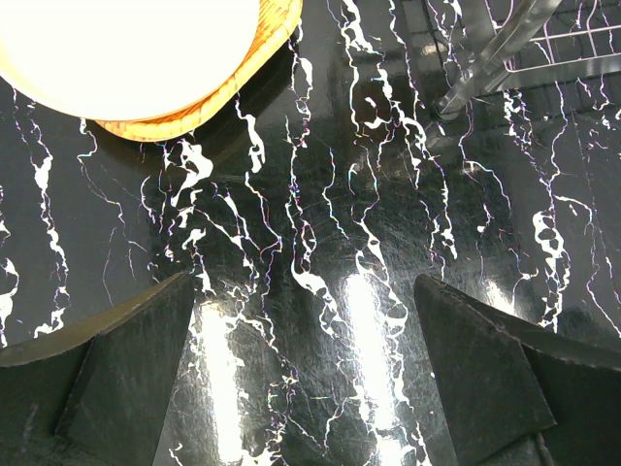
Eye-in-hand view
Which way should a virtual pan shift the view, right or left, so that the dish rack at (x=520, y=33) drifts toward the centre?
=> Right.
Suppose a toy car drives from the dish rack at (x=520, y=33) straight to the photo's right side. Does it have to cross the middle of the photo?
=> No.
